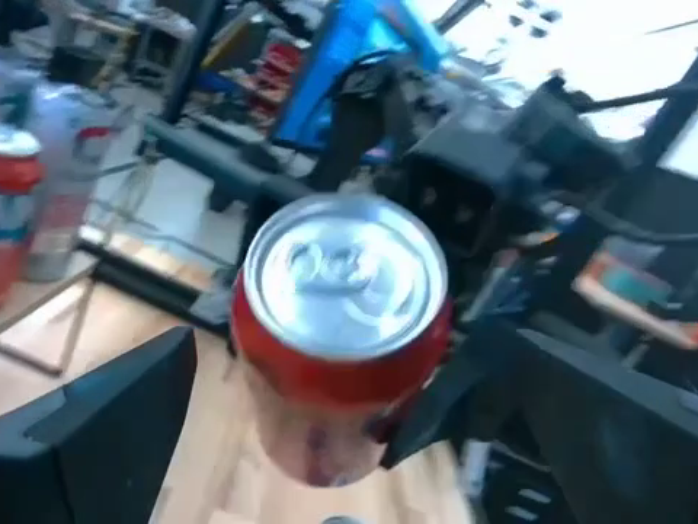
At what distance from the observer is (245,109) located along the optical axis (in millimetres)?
5164

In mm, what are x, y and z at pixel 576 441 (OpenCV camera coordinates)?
(41, 32, 87)

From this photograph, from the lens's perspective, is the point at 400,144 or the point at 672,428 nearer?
the point at 672,428

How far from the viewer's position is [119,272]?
26.91 inches

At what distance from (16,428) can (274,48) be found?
5.408 meters

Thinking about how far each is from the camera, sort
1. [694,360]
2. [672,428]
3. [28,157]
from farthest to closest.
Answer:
[694,360] > [28,157] > [672,428]

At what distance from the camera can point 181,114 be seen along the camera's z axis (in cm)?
110.8

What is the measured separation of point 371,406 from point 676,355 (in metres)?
2.870

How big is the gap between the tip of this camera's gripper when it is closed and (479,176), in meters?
0.124

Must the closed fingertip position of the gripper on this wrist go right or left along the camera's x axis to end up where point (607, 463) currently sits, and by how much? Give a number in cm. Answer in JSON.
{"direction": "right", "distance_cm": 4.1}

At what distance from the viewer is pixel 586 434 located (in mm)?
85

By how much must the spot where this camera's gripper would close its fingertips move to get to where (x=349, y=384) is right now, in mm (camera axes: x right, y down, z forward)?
(-1, 14, 20)

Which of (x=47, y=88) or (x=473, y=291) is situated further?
(x=47, y=88)

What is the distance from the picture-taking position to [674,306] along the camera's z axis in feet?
8.062

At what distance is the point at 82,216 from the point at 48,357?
0.221 m

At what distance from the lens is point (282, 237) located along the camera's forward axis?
0.480 feet

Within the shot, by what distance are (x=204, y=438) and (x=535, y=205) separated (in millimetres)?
434

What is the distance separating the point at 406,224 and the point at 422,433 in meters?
0.073

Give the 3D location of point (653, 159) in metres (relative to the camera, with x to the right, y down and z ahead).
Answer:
(0.373, -0.126, 0.609)

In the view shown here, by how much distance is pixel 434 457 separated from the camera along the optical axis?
68.9 cm

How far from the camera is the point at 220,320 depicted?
0.695m

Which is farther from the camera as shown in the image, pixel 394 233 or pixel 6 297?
pixel 6 297

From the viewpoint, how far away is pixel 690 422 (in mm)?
67

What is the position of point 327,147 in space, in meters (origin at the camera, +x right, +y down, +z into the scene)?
(-0.027, -0.139, 0.576)

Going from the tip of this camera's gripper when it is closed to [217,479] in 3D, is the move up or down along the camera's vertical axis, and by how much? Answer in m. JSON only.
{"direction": "down", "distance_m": 0.201}

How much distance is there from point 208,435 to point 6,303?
26.6cm

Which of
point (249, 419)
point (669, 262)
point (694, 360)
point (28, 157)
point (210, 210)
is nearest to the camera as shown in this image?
point (28, 157)
